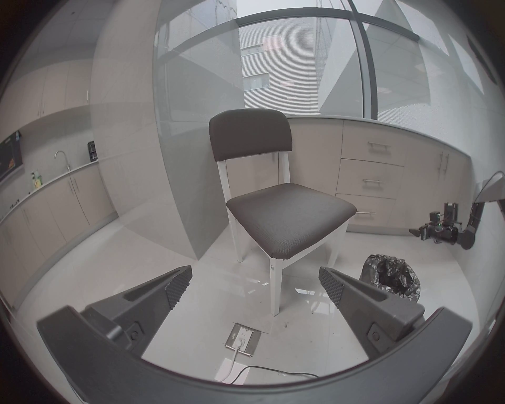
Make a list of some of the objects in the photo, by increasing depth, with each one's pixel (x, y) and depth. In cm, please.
- brown leather chair: [288, 220]; 37.8 cm
- beige drawer cabinet: [374, 211]; 74.1 cm
- beige drawer cabinet: [314, 158]; 74.6 cm

